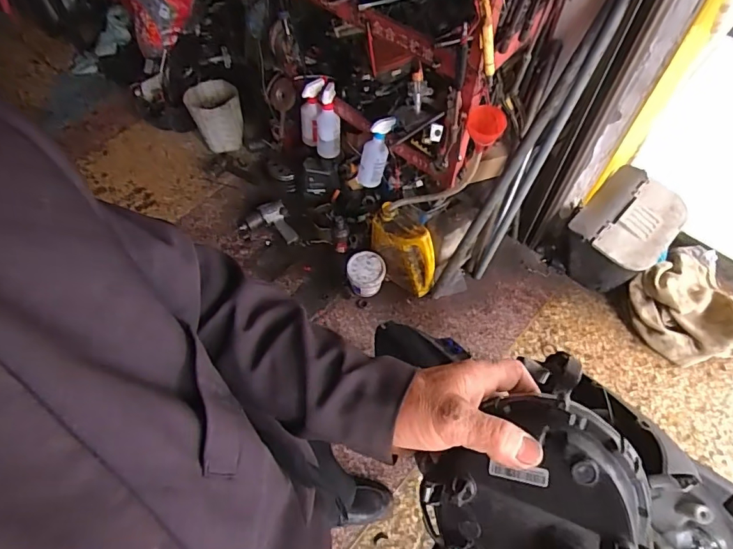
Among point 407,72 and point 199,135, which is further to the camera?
point 199,135

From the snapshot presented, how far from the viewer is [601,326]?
1.527 m

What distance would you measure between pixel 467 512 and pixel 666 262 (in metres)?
1.455

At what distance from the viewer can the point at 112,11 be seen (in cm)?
211.8

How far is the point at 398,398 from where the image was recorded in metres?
0.313

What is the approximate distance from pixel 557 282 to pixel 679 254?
1.226ft

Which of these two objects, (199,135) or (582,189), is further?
(199,135)

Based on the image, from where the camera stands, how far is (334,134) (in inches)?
56.91

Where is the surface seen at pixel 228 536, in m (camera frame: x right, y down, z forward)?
(-0.065, 0.125, 0.225)

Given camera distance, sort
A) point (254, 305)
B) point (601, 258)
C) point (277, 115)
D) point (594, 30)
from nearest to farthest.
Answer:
point (254, 305) → point (594, 30) → point (601, 258) → point (277, 115)

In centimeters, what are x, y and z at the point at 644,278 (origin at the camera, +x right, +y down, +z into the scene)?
(85.8, 1.3, 145.8)

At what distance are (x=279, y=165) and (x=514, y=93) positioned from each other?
0.897 m

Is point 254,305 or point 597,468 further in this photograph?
point 254,305

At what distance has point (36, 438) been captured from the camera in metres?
0.170

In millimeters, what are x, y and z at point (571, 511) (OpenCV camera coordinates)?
(122, 140, 281)

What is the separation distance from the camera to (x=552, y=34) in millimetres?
1170

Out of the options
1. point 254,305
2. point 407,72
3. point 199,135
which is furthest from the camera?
point 199,135

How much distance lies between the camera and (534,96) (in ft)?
4.236

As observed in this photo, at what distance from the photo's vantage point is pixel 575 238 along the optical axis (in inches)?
57.35

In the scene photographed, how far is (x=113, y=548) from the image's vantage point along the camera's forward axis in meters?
0.175

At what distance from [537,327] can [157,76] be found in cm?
178.0

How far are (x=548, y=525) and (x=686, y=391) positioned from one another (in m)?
1.437

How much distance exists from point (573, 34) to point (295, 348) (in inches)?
48.40
